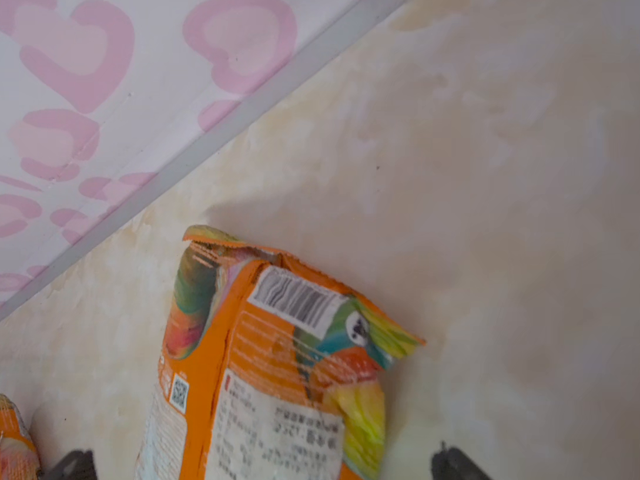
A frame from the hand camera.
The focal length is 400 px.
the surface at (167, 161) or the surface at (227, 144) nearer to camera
surface at (227, 144)
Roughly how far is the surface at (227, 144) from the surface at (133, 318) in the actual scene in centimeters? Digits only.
12.1
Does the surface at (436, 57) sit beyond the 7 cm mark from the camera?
yes
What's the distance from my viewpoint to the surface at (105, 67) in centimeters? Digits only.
20.1
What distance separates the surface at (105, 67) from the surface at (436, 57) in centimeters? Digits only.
16.7
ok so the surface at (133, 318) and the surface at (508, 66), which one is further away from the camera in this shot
surface at (133, 318)
